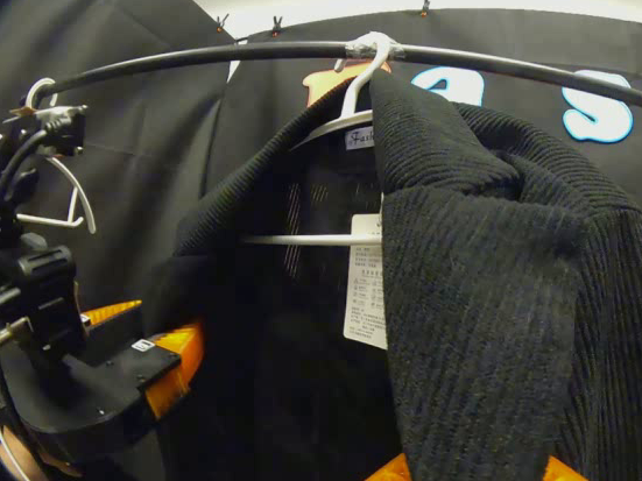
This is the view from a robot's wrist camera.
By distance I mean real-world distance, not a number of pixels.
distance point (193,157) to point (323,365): 106.8 centimeters
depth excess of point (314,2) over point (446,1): 26.9 centimeters
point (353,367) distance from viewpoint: 25.7 centimeters
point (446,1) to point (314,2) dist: 57.5 centimeters
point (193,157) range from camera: 116.2 centimeters
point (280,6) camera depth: 137.3 centimeters
